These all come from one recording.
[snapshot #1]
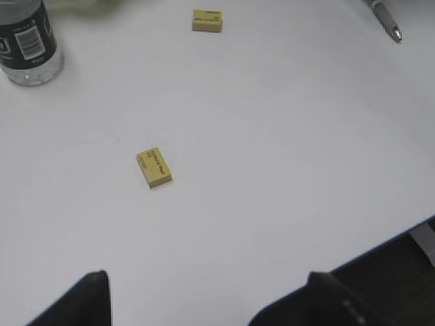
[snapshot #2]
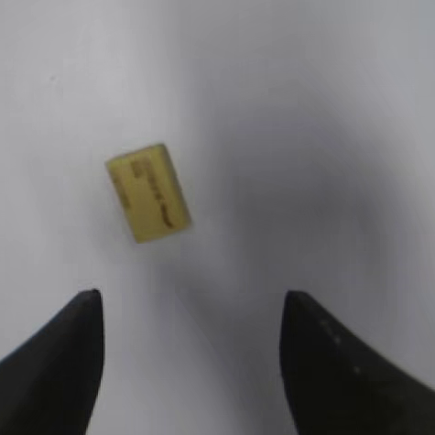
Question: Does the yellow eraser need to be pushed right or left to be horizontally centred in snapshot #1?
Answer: right

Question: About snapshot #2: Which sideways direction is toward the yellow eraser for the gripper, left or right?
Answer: left

